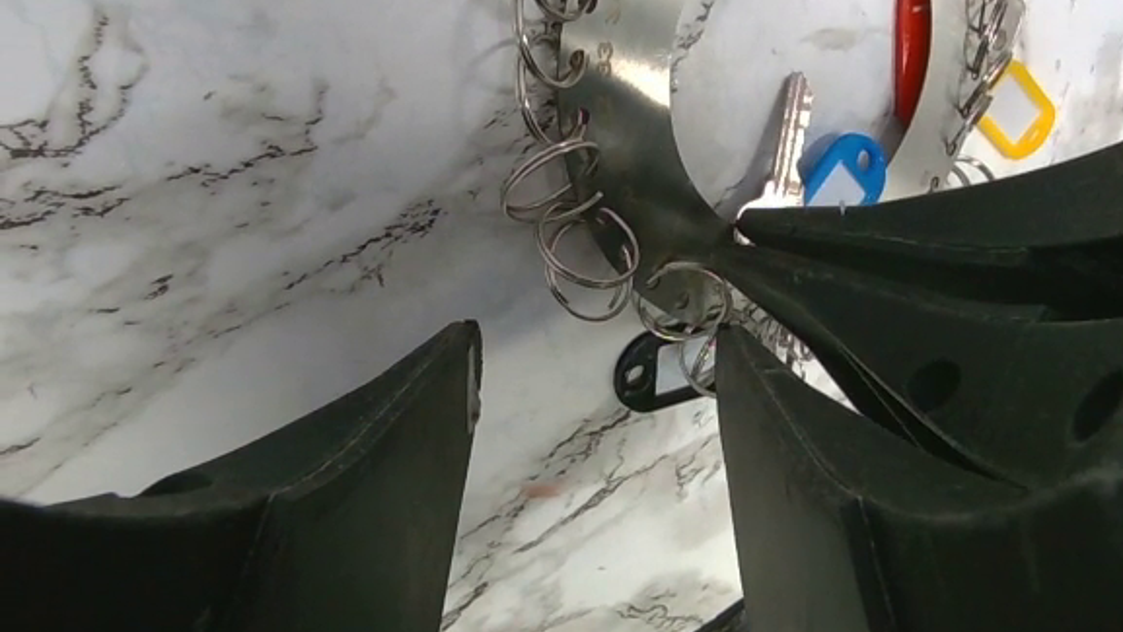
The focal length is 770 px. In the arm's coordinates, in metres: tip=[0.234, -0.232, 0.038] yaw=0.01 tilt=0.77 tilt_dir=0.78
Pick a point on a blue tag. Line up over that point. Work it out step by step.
Blue tag: at (853, 150)
Going straight down, the gripper lands at: (532, 296)
Gap right in the picture ~ 0.093 m
Gap up in the picture ~ 0.021 m
Picture right, in the arm's axes = (cos(yaw), sin(yaw)) = (cos(0.01), sin(0.01)) = (1.000, 0.010)
Picture up, in the arm's axes = (-sin(yaw), cos(yaw)) = (-0.010, 1.000)
Move = gap right * picture right + gap up * picture up = 0.093 * (1.000, 0.010) + 0.021 * (-0.010, 1.000) = (0.093, 0.022) m
Goal = tip + move = (0.234, -0.232) + (0.093, 0.022) = (0.327, -0.210) m
Length of the move = sqrt(0.093**2 + 0.022**2) = 0.096 m
Lined up before the move (within 0.02 m)? 0.096 >= 0.02, so no
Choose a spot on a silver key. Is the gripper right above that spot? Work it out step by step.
Silver key: at (785, 189)
Going straight down, the gripper lands at: (532, 296)
Gap right in the picture ~ 0.070 m
Gap up in the picture ~ 0.014 m
Picture right, in the arm's axes = (cos(yaw), sin(yaw)) = (cos(0.01), sin(0.01)) = (1.000, 0.010)
Picture up, in the arm's axes = (-sin(yaw), cos(yaw)) = (-0.010, 1.000)
Move = gap right * picture right + gap up * picture up = 0.070 * (1.000, 0.010) + 0.014 * (-0.010, 1.000) = (0.070, 0.015) m
Goal = tip + move = (0.234, -0.232) + (0.070, 0.015) = (0.304, -0.217) m
Length of the move = sqrt(0.070**2 + 0.015**2) = 0.072 m
Lined up (within 0.02 m)? 0.072 >= 0.02, so no
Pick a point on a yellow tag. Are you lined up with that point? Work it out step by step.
Yellow tag: at (1044, 121)
Going straight down, the gripper lands at: (532, 296)
Gap right in the picture ~ 0.200 m
Gap up in the picture ~ 0.016 m
Picture right, in the arm's axes = (cos(yaw), sin(yaw)) = (cos(0.01), sin(0.01)) = (1.000, 0.010)
Picture up, in the arm's axes = (-sin(yaw), cos(yaw)) = (-0.010, 1.000)
Move = gap right * picture right + gap up * picture up = 0.200 * (1.000, 0.010) + 0.016 * (-0.010, 1.000) = (0.200, 0.018) m
Goal = tip + move = (0.234, -0.232) + (0.200, 0.018) = (0.434, -0.214) m
Length of the move = sqrt(0.200**2 + 0.018**2) = 0.201 m
Lined up (within 0.02 m)? 0.201 >= 0.02, so no
